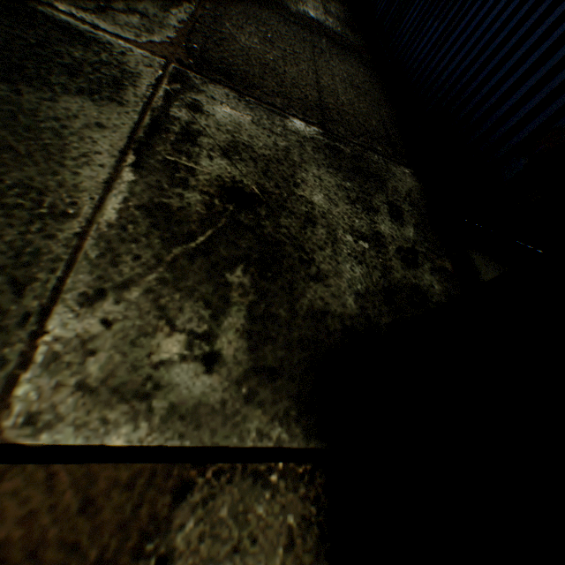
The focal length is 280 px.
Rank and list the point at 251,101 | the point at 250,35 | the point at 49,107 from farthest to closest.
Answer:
the point at 250,35 > the point at 251,101 > the point at 49,107

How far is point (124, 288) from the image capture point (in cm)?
188

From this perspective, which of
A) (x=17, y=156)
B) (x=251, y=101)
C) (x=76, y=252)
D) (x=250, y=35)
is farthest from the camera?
(x=250, y=35)

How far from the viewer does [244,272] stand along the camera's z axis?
2.34 m

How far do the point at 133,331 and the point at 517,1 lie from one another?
6.37 m

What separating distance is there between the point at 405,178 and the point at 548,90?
5.76ft

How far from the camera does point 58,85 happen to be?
100 inches

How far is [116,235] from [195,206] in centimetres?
70

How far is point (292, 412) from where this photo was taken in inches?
75.5

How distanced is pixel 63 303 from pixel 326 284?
1.97 metres

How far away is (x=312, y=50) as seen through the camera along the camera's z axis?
5.74m

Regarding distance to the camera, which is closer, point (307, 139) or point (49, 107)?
point (49, 107)

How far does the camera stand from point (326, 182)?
11.5 feet

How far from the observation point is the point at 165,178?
250cm

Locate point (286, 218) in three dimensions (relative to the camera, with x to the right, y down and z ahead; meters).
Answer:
(0.04, -0.65, 2.88)

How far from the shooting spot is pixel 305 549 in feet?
5.14

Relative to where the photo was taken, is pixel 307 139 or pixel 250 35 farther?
pixel 250 35

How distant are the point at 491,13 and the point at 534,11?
86 centimetres

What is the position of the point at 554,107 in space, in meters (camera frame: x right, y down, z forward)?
(3.07, -1.98, 3.19)

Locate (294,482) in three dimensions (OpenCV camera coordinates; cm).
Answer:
(7, 121, 171)

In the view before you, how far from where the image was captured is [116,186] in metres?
2.26

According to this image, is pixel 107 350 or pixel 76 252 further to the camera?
pixel 76 252

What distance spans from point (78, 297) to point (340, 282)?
2074 mm
